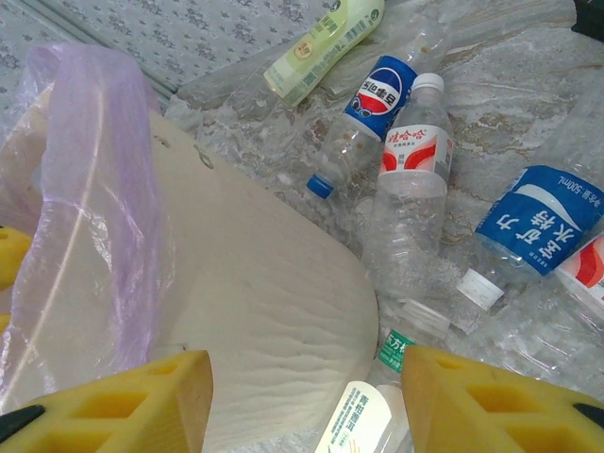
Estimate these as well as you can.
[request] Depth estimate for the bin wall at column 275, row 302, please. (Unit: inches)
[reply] 9.4 in
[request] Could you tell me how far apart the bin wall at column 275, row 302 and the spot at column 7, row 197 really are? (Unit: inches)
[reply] 9.2 in
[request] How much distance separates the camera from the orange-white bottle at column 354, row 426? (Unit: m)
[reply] 0.287 m
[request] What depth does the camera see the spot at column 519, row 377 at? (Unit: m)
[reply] 0.072 m
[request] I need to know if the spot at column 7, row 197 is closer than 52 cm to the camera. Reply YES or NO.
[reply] YES
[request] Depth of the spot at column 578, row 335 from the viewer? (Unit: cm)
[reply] 27.2 cm
